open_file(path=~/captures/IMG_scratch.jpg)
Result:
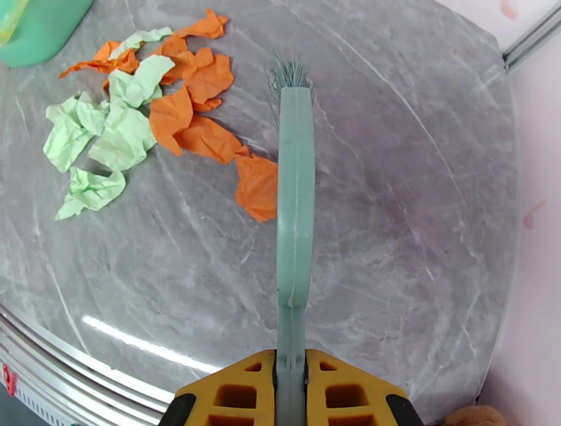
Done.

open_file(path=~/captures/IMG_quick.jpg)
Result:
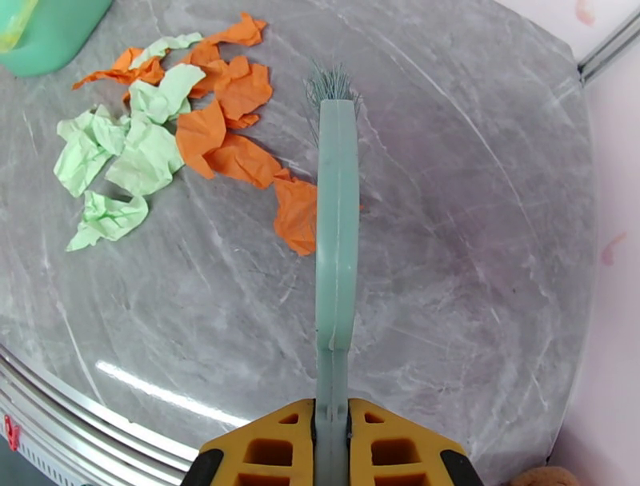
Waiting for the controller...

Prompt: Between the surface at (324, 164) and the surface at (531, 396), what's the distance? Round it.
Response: Roughly 37 cm.

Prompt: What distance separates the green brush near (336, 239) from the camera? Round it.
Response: I'd estimate 7 cm.

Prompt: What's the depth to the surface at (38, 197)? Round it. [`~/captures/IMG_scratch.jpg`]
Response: Depth: 27 cm.

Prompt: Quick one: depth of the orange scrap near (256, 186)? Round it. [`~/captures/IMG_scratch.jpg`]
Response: Approximately 30 cm.

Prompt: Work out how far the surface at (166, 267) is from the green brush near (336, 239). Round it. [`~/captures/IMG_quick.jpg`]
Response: ~26 cm

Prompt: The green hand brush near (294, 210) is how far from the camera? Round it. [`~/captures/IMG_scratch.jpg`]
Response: Close to 7 cm.

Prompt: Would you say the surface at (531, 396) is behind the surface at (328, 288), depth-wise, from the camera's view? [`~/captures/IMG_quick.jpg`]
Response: Yep.

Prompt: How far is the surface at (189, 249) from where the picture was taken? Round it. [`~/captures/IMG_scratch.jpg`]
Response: The depth is 29 cm.

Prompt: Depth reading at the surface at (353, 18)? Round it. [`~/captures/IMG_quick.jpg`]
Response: It's 35 cm away.

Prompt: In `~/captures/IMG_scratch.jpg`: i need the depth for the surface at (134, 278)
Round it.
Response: Looks like 28 cm.

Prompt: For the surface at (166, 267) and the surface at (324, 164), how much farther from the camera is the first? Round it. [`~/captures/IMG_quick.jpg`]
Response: The surface at (166, 267) sits 21 cm further back.

